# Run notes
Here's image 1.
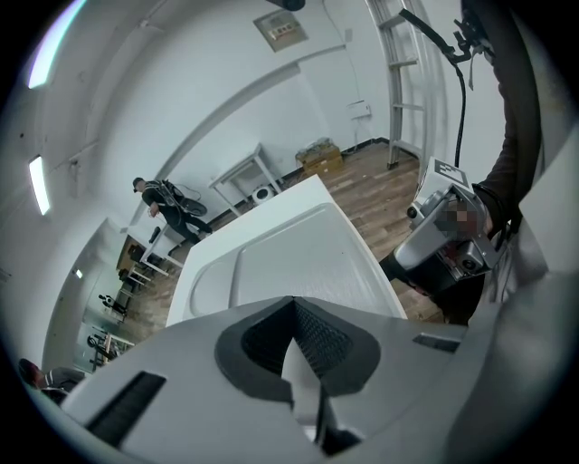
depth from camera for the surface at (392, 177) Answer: Roughly 1.23 meters.
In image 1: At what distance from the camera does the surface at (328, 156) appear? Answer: Close to 1.71 meters.
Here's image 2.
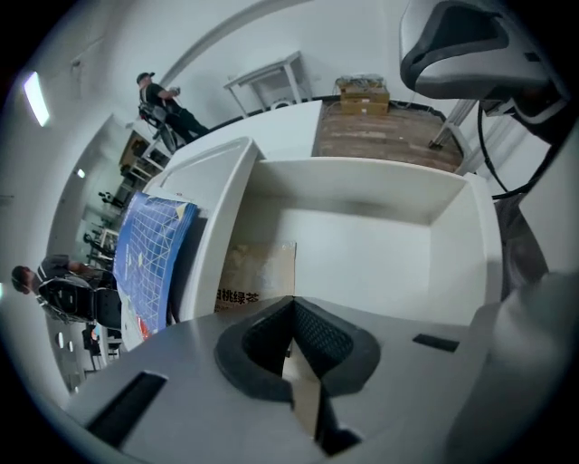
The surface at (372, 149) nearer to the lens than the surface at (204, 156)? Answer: nope
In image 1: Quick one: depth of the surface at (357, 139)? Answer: I'd estimate 1.73 meters.
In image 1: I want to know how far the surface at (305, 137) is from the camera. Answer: 1.76 meters from the camera.
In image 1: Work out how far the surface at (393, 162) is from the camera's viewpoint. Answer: It's about 1.24 meters away.
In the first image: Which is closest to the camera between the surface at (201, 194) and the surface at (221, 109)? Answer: Pretty sure it's the surface at (221, 109).
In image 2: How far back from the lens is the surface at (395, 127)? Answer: The depth is 1.02 meters.
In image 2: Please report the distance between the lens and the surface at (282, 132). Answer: Around 0.22 meters.
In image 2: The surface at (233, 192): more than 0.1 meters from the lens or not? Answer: nope
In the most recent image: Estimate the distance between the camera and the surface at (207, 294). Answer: Depth: 0.06 meters.
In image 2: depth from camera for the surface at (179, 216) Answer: Depth: 0.07 meters.
